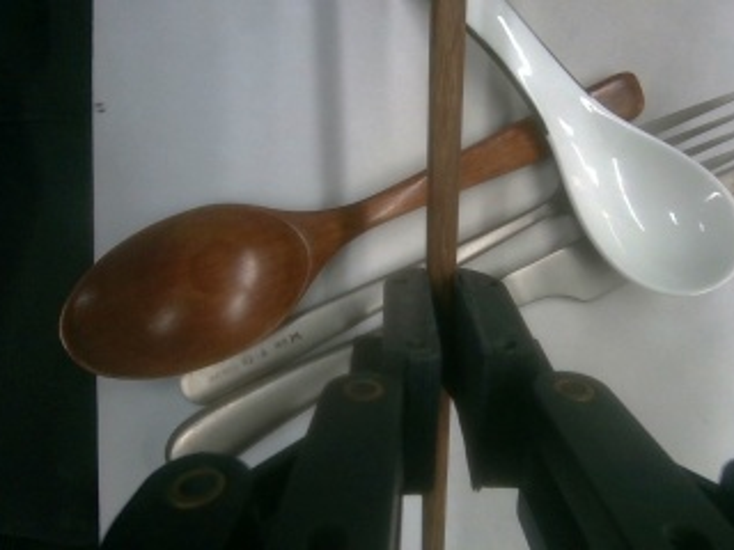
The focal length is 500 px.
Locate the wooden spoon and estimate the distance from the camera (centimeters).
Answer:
(196, 280), 13.3 centimeters

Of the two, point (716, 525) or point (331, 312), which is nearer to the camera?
point (716, 525)

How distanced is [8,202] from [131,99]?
7.1cm

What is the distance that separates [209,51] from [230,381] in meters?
0.10

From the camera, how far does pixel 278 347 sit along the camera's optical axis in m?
0.15

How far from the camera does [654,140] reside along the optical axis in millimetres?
147

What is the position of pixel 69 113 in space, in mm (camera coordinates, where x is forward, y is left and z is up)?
(176, 102, 56)

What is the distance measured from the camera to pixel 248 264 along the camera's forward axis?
0.443 ft

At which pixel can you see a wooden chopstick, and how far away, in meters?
(443, 147), 0.084 meters

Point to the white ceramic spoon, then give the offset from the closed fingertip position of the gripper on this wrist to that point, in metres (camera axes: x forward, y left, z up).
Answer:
(634,195), offset (0.034, -0.065, 0.031)

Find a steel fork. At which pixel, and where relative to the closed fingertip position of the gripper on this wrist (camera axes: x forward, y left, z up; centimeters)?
(714, 122), offset (5.4, -10.5, 6.0)

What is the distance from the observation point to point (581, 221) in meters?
0.15

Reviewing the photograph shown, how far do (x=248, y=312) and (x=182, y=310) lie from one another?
17mm

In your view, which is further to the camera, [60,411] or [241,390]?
[60,411]

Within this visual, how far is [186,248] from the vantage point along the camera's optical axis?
133 millimetres

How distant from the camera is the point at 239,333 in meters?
0.14

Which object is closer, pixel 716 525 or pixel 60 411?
pixel 716 525

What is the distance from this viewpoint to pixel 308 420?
0.507ft

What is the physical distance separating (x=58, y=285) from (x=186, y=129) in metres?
0.08

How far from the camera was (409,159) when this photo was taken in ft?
0.51

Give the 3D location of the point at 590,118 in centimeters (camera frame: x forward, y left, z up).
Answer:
(14.5, -6.7, 4.7)
